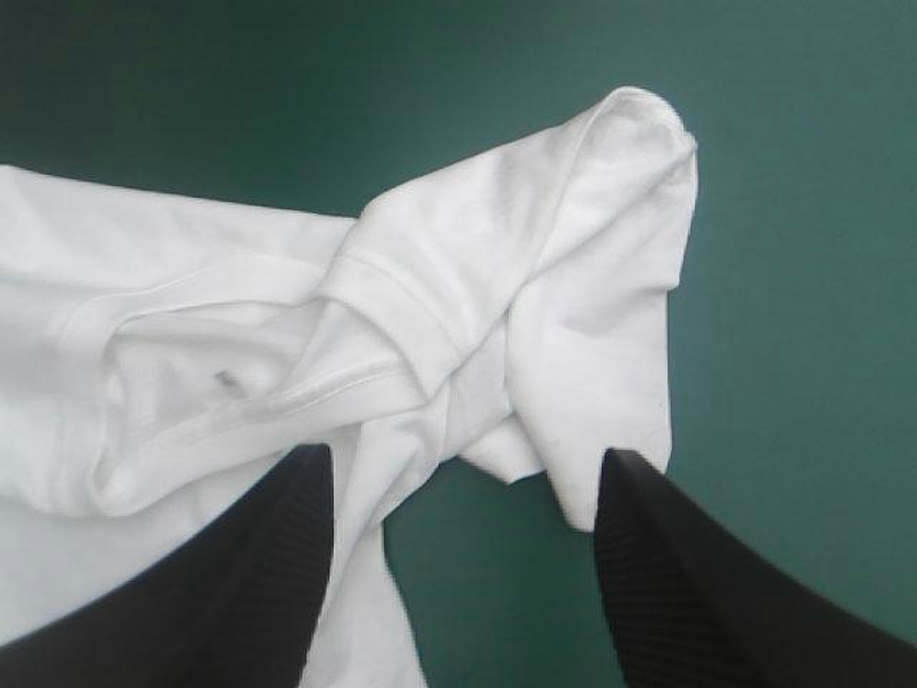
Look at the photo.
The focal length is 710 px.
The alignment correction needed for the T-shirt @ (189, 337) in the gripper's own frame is 4.7 inches to the left and 1.9 inches down.
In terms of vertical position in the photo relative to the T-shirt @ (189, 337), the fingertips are further down.
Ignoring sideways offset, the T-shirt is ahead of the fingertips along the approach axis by 7.3 inches.
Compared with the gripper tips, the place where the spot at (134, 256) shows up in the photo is higher.
